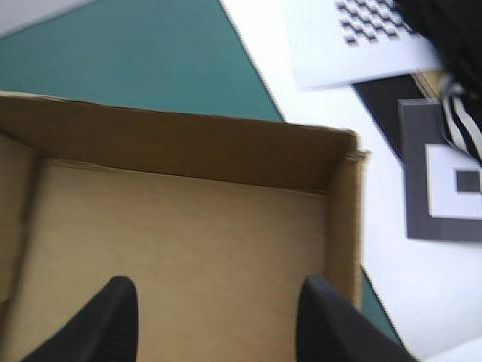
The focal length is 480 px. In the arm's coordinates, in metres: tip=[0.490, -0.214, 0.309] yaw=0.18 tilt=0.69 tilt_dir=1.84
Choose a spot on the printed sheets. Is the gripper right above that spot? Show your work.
Printed sheets: at (367, 22)
Going straight down, the gripper lands at: (234, 335)
Gap right in the picture ≈ 0.118 m
Gap up in the picture ≈ 0.266 m
Picture right, in the arm's axes = (cos(yaw), sin(yaw)) = (cos(0.18), sin(0.18)) = (0.984, 0.179)
Picture up, in the arm's axes = (-sin(yaw), cos(yaw)) = (-0.179, 0.984)
Move = gap right × picture right + gap up × picture up = 0.118 × (0.984, 0.179) + 0.266 × (-0.179, 0.984) = (0.068, 0.283) m
Goal = tip + move = (0.490, -0.214) + (0.068, 0.283) = (0.558, 0.069) m
Distance to move = √(0.068² + 0.283²) = 0.291 m
Lined up (within 0.02 m)? 0.291 ≥ 0.02, so no
